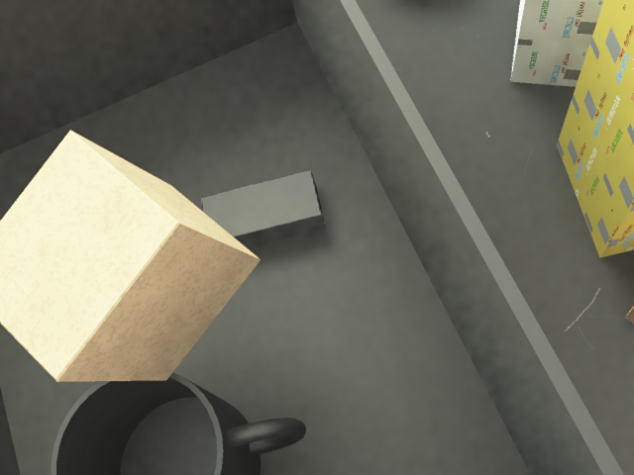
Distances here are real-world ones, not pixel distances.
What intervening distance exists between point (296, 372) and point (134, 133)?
220mm

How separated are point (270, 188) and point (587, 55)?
207 mm

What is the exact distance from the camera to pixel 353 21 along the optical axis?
34.0 centimetres

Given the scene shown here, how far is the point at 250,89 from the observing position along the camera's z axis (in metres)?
0.54

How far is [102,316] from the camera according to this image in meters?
0.28

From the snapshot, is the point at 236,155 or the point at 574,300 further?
the point at 236,155

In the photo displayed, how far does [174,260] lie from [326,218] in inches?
7.90

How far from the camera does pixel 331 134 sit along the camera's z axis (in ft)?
1.68

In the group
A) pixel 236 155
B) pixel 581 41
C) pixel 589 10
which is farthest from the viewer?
pixel 236 155

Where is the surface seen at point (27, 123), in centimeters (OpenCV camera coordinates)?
(-21.3, -8.4, 53.0)

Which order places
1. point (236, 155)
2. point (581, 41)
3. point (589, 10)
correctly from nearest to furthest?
point (589, 10) < point (581, 41) < point (236, 155)

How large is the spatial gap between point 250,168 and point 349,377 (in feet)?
0.54

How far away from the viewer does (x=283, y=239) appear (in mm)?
487

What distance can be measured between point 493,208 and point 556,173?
0.05 m

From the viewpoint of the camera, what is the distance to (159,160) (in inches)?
20.64

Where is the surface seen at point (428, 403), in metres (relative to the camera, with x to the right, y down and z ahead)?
(0.067, 0.100, 0.434)

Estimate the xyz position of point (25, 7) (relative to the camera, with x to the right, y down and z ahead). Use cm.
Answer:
(-17.9, -14.1, 44.1)

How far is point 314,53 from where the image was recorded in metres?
0.54

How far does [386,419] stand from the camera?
1.425 feet

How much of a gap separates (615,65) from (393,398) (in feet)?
0.73

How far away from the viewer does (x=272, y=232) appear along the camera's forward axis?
47.3 cm
